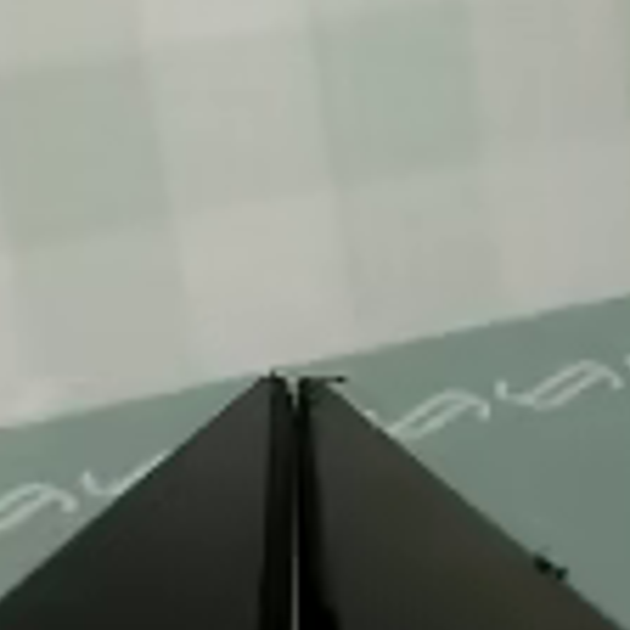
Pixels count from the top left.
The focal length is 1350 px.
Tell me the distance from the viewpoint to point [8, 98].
31.5 centimeters.
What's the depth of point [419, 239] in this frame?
33.7 centimeters.
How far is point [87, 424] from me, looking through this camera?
32.9 centimeters.
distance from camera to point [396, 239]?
33.6 centimeters.
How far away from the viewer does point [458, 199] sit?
33.7 centimeters.
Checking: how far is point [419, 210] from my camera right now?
33.6 centimeters.
